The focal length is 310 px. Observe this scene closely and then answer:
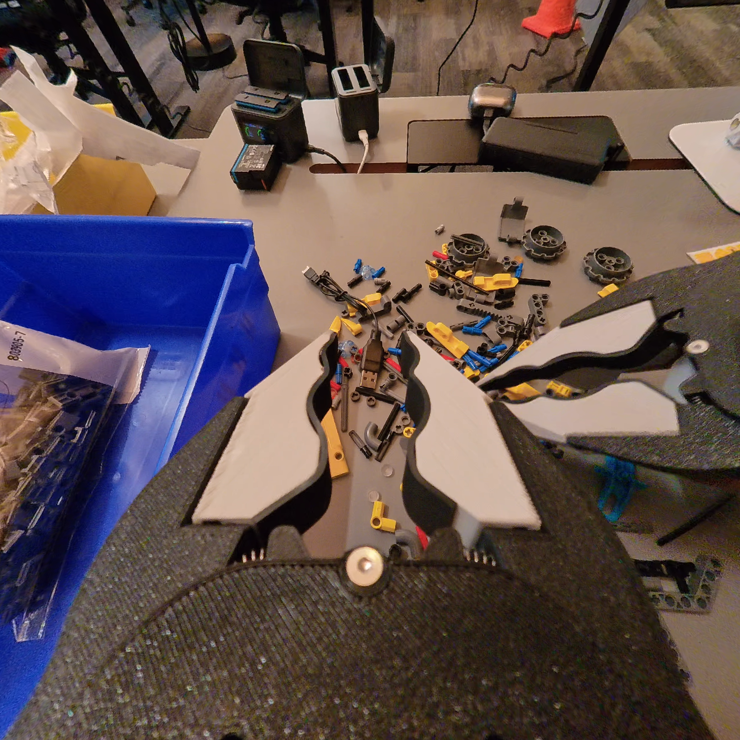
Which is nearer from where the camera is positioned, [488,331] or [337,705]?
[337,705]

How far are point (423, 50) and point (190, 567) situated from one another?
3.127 m

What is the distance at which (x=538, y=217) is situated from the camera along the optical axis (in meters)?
0.321

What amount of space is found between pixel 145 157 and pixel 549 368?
469 mm

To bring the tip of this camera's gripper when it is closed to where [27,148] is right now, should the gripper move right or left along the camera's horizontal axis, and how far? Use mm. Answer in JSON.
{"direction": "left", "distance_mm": 308}

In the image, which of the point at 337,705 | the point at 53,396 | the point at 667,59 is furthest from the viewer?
the point at 667,59

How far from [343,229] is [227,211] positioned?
13.9 centimetres

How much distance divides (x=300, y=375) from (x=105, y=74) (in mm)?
2414

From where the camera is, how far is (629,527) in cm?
18.9

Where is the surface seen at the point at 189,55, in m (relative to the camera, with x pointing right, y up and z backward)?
(-1.261, 2.203, -2.173)

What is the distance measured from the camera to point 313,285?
29.6cm

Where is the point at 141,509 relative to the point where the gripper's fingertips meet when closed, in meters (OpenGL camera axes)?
(-0.047, -0.043, 0.088)

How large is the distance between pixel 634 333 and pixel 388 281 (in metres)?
0.186

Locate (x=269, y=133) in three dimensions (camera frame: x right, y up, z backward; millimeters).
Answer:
(-117, 275, -361)

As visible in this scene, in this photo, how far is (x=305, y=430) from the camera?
3.30 inches

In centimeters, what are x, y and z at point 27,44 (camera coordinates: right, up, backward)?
(-179.4, 170.4, -162.5)

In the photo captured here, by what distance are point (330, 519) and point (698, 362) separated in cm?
20.2

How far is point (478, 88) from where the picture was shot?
400 mm

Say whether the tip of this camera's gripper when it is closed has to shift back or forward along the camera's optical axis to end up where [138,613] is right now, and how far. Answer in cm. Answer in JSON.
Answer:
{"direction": "back", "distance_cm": 10.3}

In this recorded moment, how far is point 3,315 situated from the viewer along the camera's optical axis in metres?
0.229

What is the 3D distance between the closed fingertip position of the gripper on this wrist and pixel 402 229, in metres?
0.219

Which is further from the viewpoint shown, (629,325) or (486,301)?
(486,301)

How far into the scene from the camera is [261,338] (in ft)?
0.732

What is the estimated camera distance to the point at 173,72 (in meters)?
2.250

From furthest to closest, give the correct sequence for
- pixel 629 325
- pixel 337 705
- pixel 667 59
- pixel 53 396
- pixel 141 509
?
pixel 667 59
pixel 53 396
pixel 629 325
pixel 141 509
pixel 337 705

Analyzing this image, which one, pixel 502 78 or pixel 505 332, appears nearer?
pixel 505 332

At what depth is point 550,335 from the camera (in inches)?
7.15
